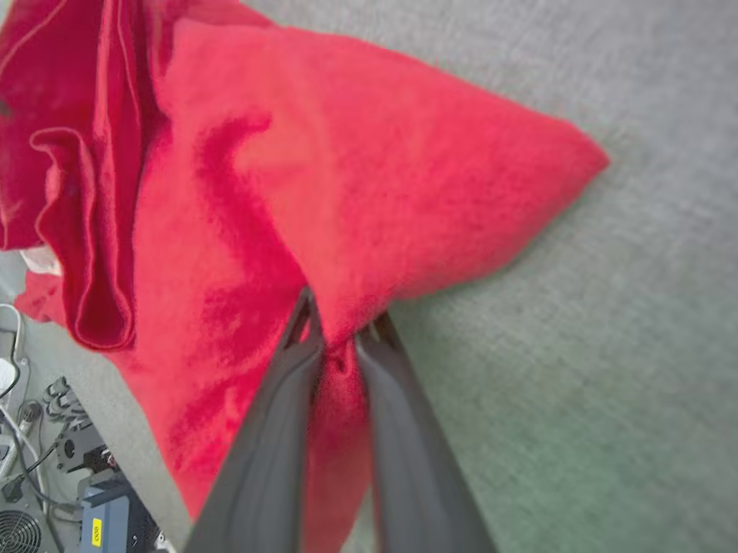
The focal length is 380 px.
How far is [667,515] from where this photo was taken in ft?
0.316

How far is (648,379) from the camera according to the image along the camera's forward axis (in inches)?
3.95

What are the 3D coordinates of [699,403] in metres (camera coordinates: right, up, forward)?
(0.081, -0.031, 0.096)

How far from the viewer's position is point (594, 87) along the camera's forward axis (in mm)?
111

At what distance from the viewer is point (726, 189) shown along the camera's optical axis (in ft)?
0.323

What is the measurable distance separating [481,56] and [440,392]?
10.9 centimetres

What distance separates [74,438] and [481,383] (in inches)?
23.46

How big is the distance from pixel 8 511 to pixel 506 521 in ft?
3.241

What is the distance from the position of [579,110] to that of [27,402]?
3.631ft

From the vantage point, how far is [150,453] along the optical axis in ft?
0.575

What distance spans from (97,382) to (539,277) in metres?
0.223

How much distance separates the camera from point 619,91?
0.358ft

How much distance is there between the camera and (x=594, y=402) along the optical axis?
0.341 feet

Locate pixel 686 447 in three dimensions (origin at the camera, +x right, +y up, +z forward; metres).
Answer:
(0.078, -0.042, 0.096)

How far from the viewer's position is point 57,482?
0.678m

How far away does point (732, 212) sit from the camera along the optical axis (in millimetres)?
98

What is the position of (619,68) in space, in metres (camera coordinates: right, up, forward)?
(0.071, 0.059, 0.110)

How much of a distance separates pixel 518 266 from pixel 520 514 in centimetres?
7.0
